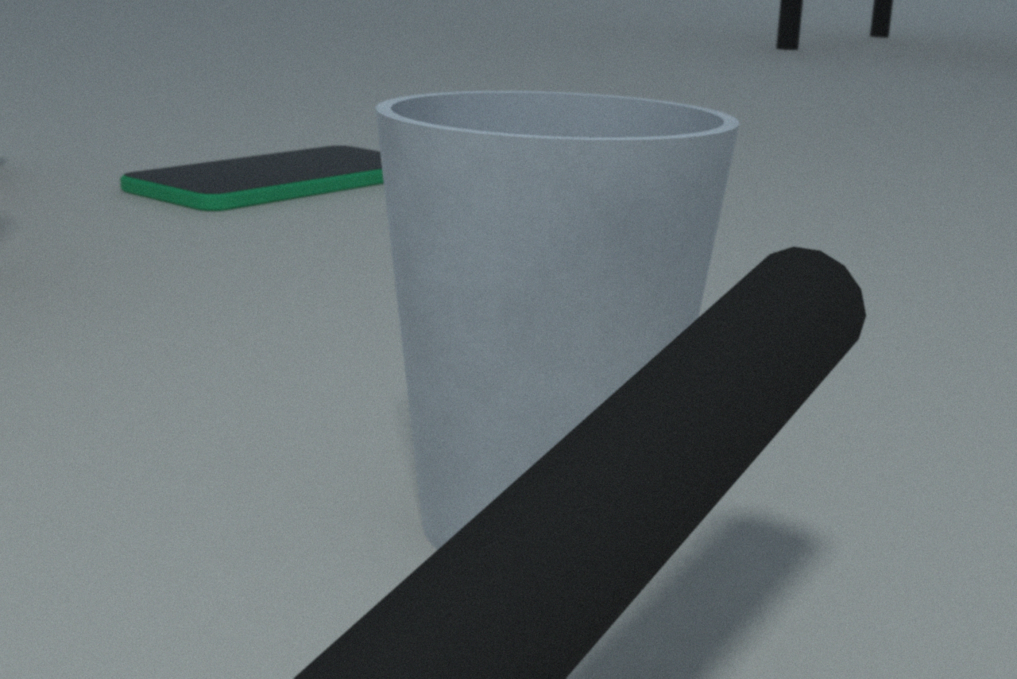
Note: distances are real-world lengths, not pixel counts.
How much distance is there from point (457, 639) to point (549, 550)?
0.061ft

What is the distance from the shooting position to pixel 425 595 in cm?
14.5

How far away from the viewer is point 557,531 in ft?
0.514

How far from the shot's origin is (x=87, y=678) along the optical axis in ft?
0.742

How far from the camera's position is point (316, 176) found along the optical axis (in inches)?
25.52

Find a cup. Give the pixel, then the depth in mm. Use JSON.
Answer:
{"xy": [537, 267], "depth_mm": 240}

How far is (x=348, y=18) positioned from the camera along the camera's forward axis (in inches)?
76.19

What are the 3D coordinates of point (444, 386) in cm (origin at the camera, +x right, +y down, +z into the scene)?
(-1.3, 0.9, 25.8)

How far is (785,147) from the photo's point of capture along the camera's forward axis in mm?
855

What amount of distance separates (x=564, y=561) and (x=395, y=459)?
175 millimetres

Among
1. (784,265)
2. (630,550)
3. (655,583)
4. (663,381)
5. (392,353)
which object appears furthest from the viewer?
(392,353)

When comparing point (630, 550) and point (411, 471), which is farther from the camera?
point (411, 471)

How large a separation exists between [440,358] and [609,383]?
0.110 feet

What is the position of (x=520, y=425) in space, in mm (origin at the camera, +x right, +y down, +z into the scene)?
(2, 17, 253)

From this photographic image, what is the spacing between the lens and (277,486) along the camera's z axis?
307 millimetres

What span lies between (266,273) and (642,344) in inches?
10.68

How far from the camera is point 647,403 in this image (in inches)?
7.13

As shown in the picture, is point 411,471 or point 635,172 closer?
point 635,172
